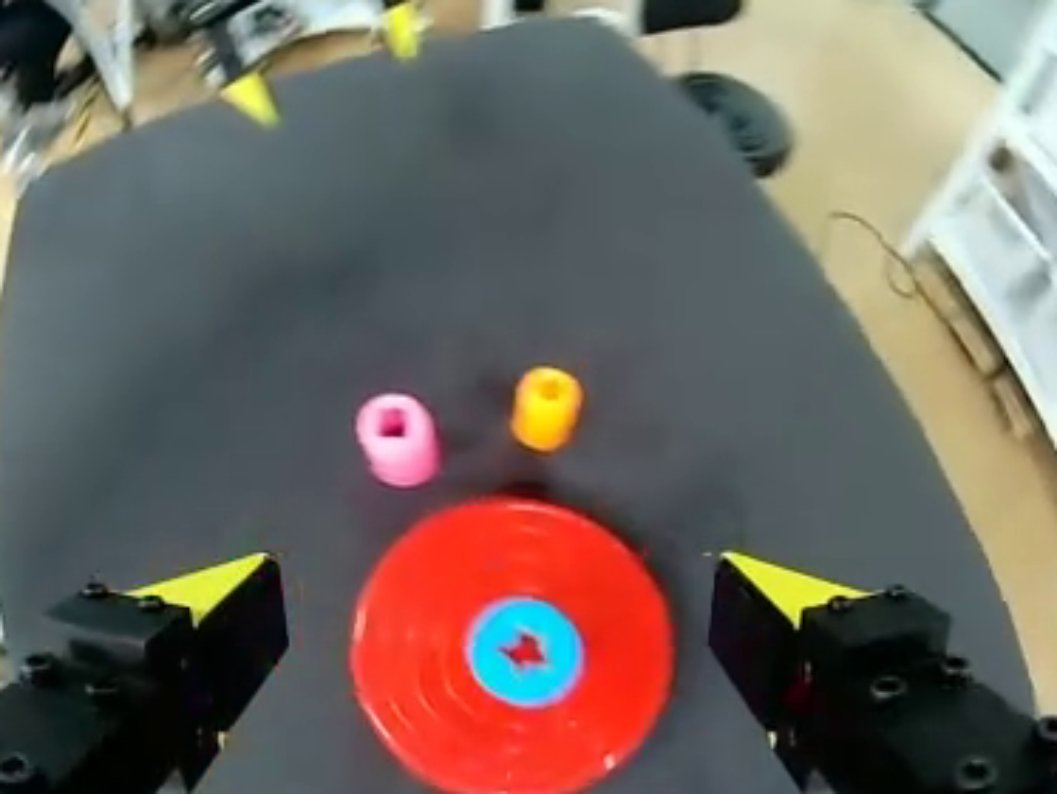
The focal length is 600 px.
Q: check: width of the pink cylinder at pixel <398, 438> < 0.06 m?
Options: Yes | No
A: Yes
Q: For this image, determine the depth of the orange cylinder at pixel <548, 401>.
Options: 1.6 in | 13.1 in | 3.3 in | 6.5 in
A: 13.1 in
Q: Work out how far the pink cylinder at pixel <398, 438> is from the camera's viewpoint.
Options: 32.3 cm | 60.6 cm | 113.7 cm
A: 32.3 cm
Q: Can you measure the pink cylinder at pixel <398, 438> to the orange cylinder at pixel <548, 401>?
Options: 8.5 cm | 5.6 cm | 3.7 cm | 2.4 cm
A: 8.5 cm
